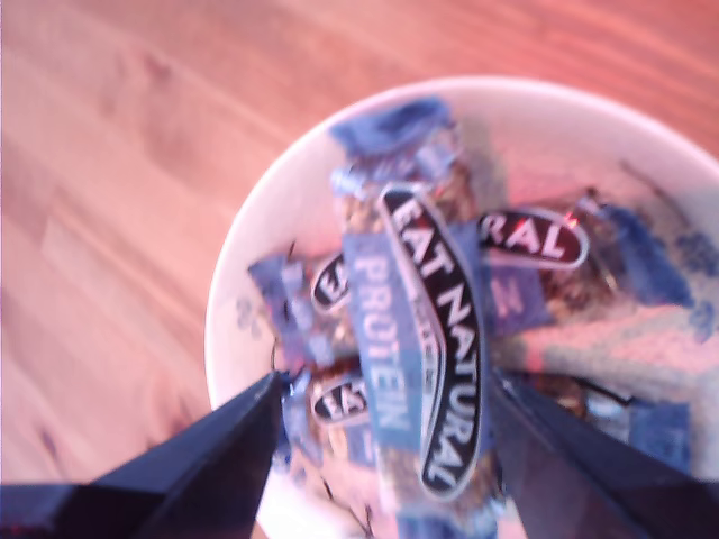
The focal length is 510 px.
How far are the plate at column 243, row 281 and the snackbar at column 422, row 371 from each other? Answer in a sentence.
The Euclidean distance from the plate at column 243, row 281 to the snackbar at column 422, row 371 measures 3.3 in.
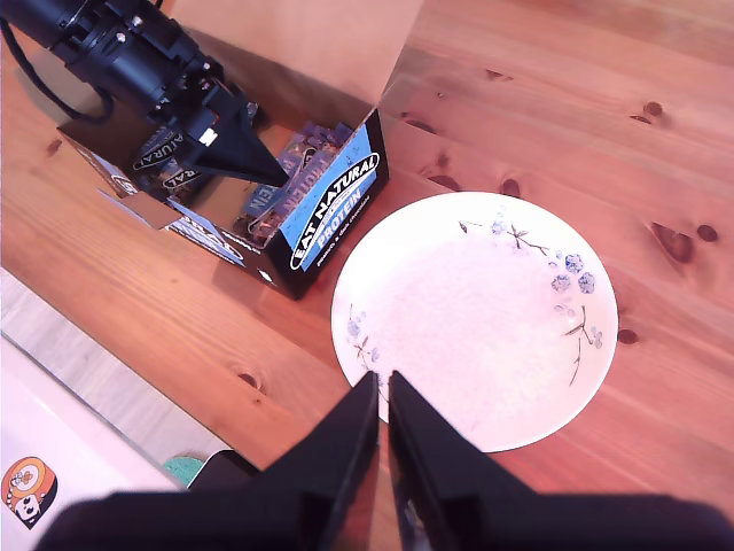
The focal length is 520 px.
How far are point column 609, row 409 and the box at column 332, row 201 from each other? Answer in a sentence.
The Euclidean distance from point column 609, row 409 to the box at column 332, row 201 measures 9.6 in.
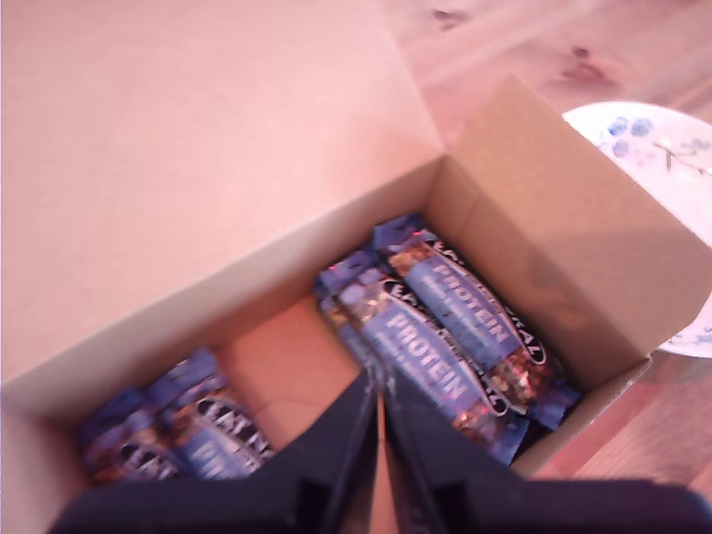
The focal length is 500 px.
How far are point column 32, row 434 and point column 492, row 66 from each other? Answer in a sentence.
The Euclidean distance from point column 32, row 434 to point column 492, row 66 measures 16.2 in.
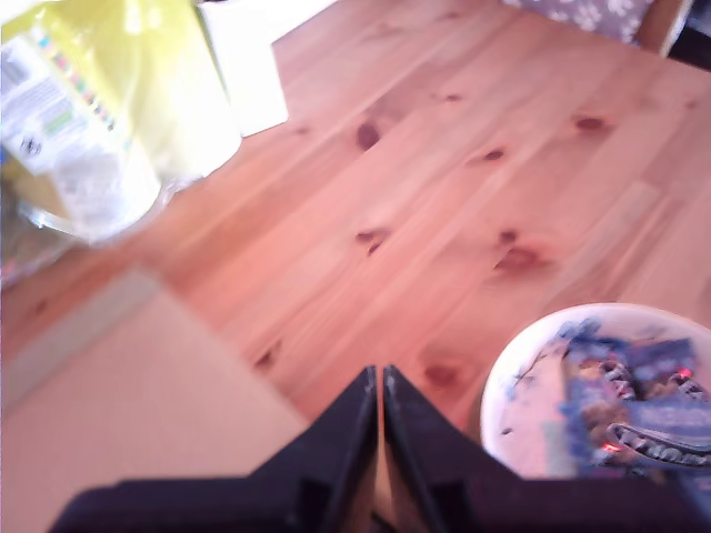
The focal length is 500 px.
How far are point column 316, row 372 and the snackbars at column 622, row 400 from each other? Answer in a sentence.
The Euclidean distance from point column 316, row 372 to the snackbars at column 622, row 400 measures 8.5 in.
